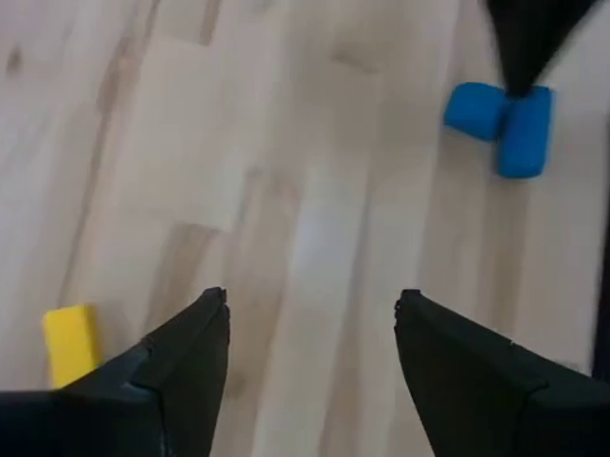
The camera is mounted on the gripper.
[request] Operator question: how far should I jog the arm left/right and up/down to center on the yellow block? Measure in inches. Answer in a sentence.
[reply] The gripper is lined up with the yellow block once it moves 5.4 in left and 3.7 in down.
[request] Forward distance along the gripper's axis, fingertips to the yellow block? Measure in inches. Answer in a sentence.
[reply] Looking down the gripper's axis, the fingertips are behind the yellow block by 4.6 in.
